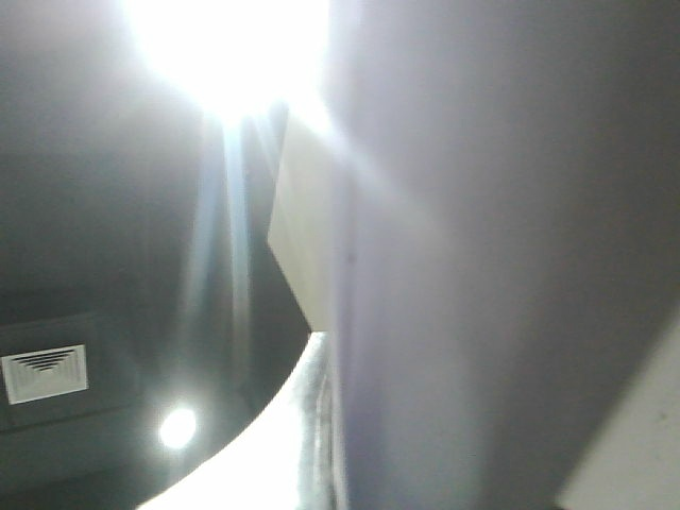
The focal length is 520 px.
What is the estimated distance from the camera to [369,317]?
0.083 meters

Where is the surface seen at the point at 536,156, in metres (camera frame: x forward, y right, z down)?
(0.081, 0.030, -0.013)

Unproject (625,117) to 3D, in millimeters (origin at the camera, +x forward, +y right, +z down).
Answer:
(134, 72, -30)

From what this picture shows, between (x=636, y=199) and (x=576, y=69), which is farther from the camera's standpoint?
(x=636, y=199)

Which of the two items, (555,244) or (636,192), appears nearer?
(555,244)

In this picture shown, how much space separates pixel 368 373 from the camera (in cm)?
8.2

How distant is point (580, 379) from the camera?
0.100 m

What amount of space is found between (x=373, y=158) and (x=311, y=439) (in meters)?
0.043

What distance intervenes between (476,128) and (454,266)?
0.024 m

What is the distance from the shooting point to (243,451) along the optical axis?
0.075 m

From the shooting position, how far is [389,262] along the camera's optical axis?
79 mm

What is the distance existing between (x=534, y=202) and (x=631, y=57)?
0.331 ft

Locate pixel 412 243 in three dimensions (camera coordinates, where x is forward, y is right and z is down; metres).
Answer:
(0.075, 0.010, 0.001)

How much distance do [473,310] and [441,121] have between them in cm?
3.2

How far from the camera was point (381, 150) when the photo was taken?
0.090 meters

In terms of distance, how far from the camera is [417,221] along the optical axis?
0.075m

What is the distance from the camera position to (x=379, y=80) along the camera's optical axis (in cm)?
11.0

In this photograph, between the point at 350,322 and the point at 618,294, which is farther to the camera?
the point at 618,294

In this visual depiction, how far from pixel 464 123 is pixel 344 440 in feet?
0.171

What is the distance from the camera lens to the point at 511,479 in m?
0.078
